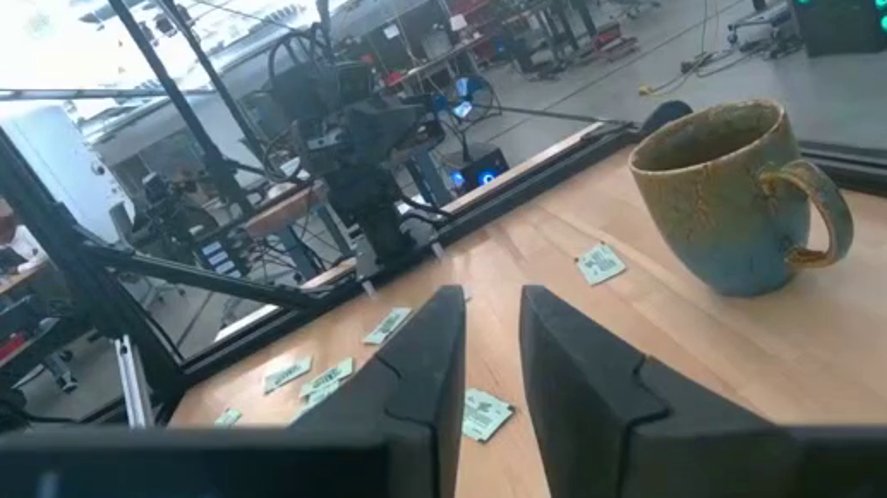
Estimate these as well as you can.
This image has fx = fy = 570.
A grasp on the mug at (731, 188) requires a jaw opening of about 10.1 cm.
